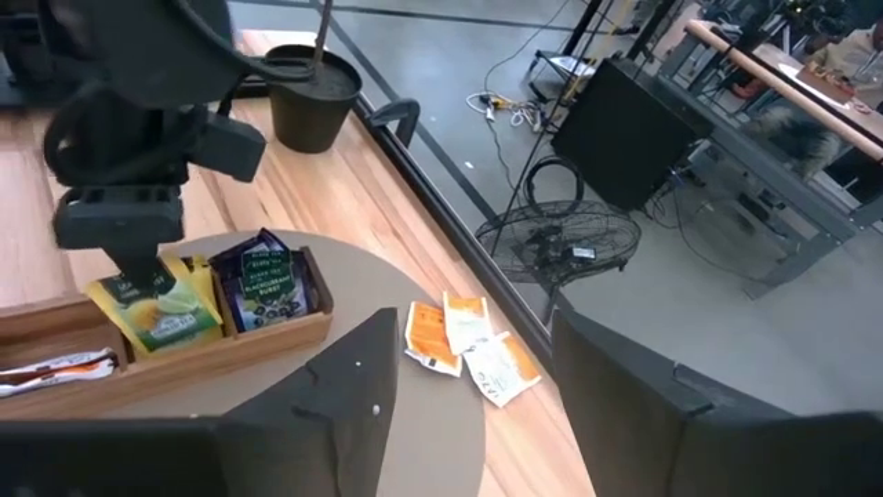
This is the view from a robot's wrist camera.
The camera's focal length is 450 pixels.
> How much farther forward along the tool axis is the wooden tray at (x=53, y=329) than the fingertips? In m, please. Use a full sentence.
Moving straight along its axis, the tool tip reaches the level of the wooden tray at (x=53, y=329) after 0.205 m.
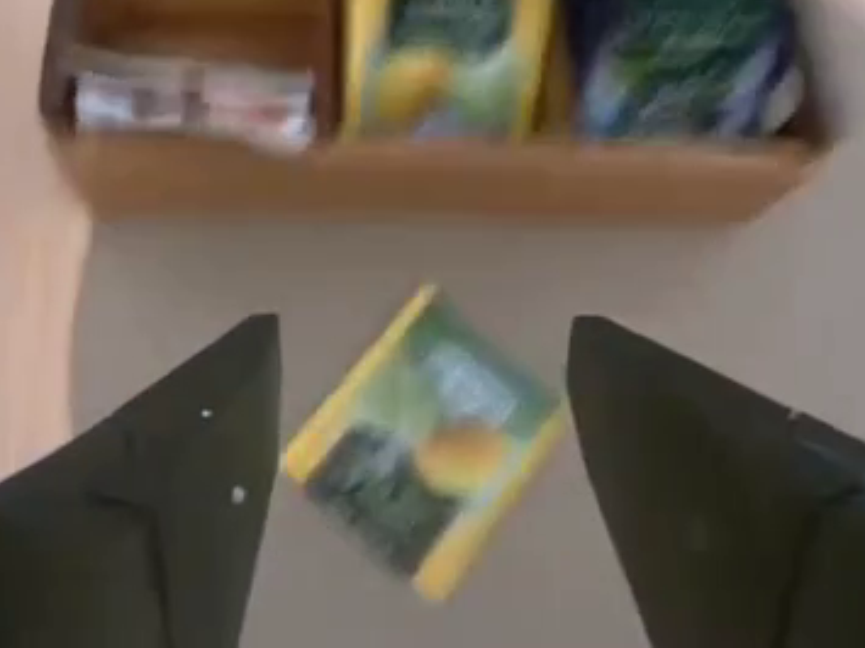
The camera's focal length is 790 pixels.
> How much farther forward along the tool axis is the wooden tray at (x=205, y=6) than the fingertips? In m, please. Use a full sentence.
Moving straight along its axis, the tool tip reaches the level of the wooden tray after 0.191 m.
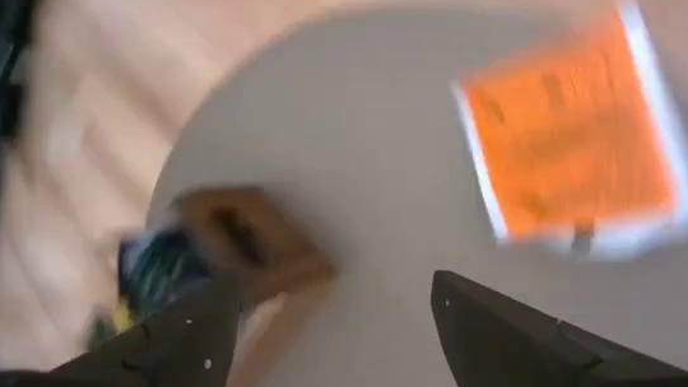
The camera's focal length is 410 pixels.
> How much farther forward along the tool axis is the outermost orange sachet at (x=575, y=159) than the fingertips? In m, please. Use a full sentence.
Moving straight along its axis, the tool tip reaches the level of the outermost orange sachet after 0.048 m.
